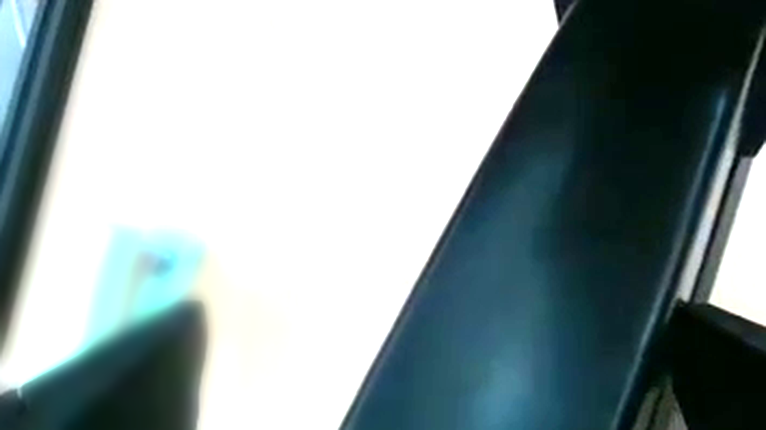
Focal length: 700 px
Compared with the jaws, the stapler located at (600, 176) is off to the right.
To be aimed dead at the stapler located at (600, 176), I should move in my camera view up.
